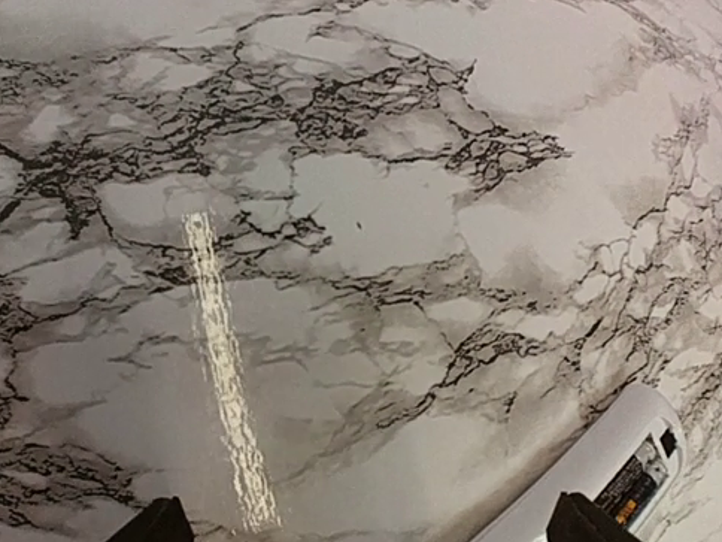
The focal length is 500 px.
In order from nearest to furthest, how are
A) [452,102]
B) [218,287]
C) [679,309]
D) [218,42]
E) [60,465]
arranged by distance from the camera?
[60,465] → [218,287] → [218,42] → [452,102] → [679,309]

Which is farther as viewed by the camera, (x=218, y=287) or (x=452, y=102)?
(x=452, y=102)

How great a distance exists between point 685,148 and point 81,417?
1.051 ft

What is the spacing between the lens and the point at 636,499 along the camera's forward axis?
144mm

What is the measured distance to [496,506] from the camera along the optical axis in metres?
0.15

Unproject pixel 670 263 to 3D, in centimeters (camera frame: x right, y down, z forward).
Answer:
(15.1, -0.3, 21.4)

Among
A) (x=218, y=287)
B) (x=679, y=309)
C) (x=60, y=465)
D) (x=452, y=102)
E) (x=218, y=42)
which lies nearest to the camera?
(x=60, y=465)

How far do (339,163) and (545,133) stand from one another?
0.326 feet

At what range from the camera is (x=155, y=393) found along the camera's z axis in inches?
4.77

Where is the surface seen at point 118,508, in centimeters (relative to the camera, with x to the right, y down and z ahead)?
(-6.2, 6.1, 10.9)

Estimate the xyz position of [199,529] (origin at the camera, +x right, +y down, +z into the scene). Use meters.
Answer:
(-0.042, 0.067, 0.115)

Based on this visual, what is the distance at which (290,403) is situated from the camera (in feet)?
0.44

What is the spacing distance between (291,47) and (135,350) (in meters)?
0.12

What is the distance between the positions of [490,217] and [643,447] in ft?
0.33

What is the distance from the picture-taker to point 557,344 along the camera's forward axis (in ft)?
0.57

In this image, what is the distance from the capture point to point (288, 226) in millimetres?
148

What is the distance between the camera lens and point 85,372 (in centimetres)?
11.6

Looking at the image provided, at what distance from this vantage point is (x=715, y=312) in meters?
0.22

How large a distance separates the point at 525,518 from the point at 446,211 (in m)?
0.10

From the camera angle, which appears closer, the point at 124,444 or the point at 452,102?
the point at 124,444

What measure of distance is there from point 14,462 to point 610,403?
7.90 inches

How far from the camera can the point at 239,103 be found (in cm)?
15.3

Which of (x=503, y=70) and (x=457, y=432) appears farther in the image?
(x=503, y=70)
